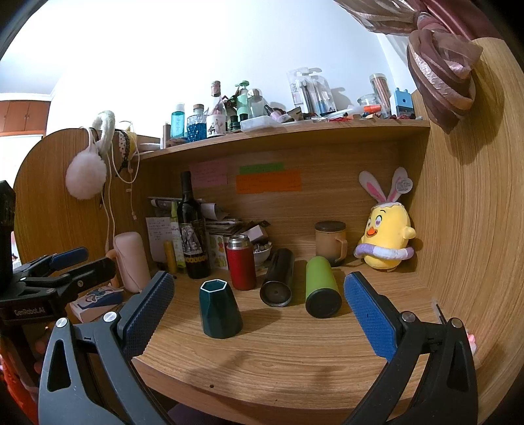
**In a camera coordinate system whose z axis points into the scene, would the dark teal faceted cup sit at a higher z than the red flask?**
no

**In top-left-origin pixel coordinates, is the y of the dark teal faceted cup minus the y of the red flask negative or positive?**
positive

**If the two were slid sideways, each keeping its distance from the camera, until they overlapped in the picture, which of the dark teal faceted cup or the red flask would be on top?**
the dark teal faceted cup

